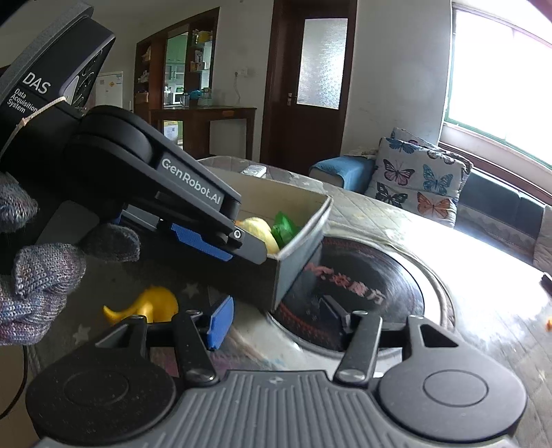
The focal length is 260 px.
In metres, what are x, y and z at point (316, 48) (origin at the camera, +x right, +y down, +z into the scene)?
(0.404, -1.881, 2.002)

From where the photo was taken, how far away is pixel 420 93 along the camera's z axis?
1458 mm

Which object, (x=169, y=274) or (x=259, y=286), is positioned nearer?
(x=259, y=286)

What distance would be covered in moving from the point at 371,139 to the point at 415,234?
1.642 m

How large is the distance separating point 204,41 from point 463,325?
358.5cm

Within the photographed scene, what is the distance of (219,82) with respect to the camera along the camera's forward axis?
2465 mm

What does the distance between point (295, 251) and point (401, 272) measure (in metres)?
0.188

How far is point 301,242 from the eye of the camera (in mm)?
268

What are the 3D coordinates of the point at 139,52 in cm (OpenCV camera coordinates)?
(-238.3, -324.1, 312.0)

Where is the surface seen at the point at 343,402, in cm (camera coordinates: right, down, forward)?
(1.5, 3.6, 4.6)

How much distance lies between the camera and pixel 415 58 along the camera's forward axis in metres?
1.345

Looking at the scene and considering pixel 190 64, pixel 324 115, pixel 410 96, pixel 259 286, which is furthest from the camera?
pixel 190 64

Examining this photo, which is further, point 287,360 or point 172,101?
point 172,101

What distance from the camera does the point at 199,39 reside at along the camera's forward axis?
8.026 ft

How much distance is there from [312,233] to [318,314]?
9.4 centimetres

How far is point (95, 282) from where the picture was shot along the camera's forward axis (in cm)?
26.1

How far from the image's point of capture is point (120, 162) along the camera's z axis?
0.073 meters

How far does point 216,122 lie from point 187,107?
51.8 cm

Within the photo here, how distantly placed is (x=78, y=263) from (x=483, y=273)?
53.9 centimetres

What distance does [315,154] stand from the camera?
2.347 m

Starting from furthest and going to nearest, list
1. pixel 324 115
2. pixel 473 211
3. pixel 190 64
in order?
pixel 190 64, pixel 324 115, pixel 473 211

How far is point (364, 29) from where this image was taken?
144.9cm
